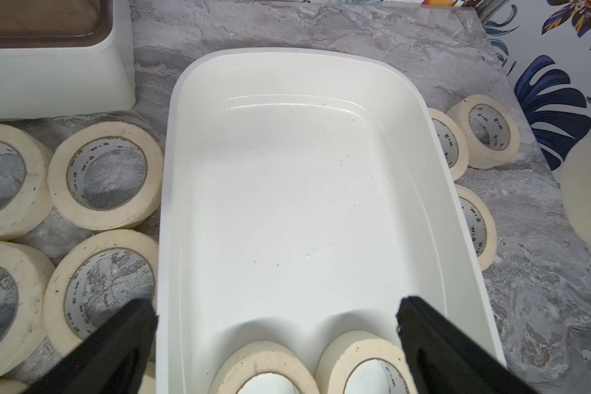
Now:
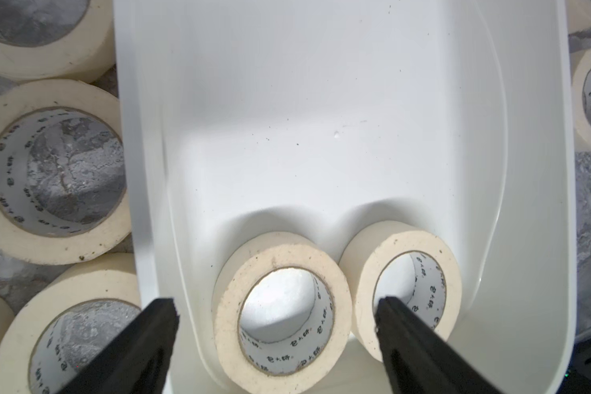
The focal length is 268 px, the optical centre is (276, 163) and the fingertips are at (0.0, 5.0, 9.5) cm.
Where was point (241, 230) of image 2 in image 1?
[232, 340]
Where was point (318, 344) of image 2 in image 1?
out of view
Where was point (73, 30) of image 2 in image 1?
[133, 198]
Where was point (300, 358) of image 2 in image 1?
out of view
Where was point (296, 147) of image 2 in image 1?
[276, 267]
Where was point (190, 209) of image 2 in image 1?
[194, 321]
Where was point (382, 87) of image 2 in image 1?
[340, 218]
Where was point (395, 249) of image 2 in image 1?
[358, 356]
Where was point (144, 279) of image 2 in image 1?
[160, 383]
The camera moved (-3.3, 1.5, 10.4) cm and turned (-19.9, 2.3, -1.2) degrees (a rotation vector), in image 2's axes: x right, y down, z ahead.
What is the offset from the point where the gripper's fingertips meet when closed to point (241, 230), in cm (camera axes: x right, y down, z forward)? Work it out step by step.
In image 1: (232, 340)
Lens distortion: small
Corrected for the turn = (232, 340) rotated by (19.9, -2.3, 1.2) degrees = (226, 227)
Disparity in x = 226 - 241 = -15 px
Pixels from centre = 226 - 276 = -50 px
Depth = (focal length * move right - pixels from centre * move ahead) / disparity = (268 * (-3.3) - (-50) * 10.4) / (-15) = (-884.4 - (-520)) / (-15) = -364.4 / (-15) = 24.3 cm
Right of the camera ~ -3.2 cm
Down from the camera ~ 5.7 cm
Offset = (right, down, depth) - fingertips = (-3.2, 5.7, 24.3) - (0.0, 5.0, 9.5) = (-3.2, 0.7, 14.8) cm
Between the fingers? no
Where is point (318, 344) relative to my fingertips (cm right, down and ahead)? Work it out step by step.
In image 1: out of view, so can't triangulate
Estimated depth ~ 22.6 cm
Right of the camera ~ 3.6 cm
Down from the camera ~ 14.4 cm
Offset = (right, down, depth) - fingertips = (3.6, 14.4, 22.6) - (0.0, 5.0, 9.5) = (3.6, 9.4, 13.1) cm
Between the fingers? no
